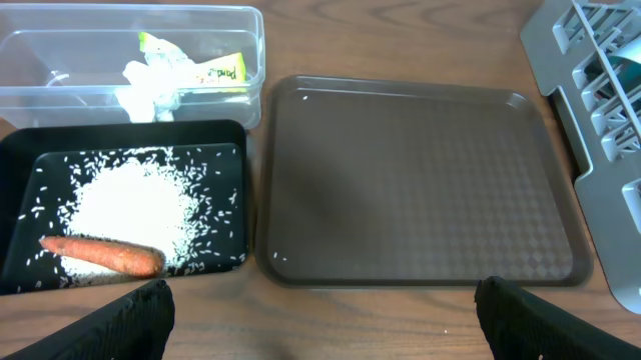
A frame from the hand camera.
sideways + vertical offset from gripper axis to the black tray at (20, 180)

left: 13.9 inches / down: 3.7 inches

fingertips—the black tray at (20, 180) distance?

17.7 inches

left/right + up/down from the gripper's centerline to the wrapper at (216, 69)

left: 5.9 inches / up: 0.4 inches

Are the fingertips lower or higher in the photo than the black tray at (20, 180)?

lower

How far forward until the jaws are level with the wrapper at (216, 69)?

16.1 inches

